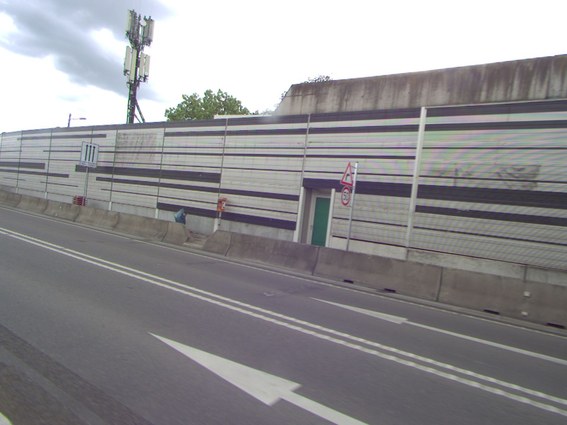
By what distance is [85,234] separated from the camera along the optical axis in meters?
13.9

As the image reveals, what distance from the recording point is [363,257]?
31.4 ft

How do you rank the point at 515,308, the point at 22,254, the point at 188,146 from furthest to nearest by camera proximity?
the point at 188,146 → the point at 22,254 → the point at 515,308

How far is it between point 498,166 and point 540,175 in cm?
98

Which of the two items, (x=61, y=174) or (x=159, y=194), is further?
(x=61, y=174)

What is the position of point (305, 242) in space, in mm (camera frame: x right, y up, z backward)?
(820, -1045, -12707)

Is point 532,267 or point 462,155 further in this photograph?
point 462,155

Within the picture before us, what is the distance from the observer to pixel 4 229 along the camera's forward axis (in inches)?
489

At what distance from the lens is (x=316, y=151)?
12.1 m

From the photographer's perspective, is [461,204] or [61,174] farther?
[61,174]

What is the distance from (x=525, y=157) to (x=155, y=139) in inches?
599

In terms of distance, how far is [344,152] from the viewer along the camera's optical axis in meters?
11.5

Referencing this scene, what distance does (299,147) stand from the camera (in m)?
12.6

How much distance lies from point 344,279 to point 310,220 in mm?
3658

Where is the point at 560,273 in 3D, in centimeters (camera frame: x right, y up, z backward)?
(670, -141, -800)

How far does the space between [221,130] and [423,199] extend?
877cm

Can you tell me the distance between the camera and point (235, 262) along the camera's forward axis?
11.1m

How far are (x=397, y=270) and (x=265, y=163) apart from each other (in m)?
6.66

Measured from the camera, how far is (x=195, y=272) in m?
8.65

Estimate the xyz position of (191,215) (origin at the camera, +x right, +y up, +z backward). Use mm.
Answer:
(-3995, -136, -15665)

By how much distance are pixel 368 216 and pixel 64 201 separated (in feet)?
64.5

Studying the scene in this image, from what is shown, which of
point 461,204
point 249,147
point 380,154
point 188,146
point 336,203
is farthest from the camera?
point 188,146

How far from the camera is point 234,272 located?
30.2ft
